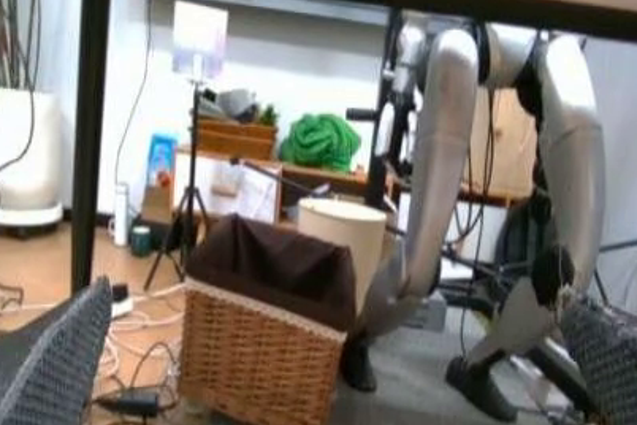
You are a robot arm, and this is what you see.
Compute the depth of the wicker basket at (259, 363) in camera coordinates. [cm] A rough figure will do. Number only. 96
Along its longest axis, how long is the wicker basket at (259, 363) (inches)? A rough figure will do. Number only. 11
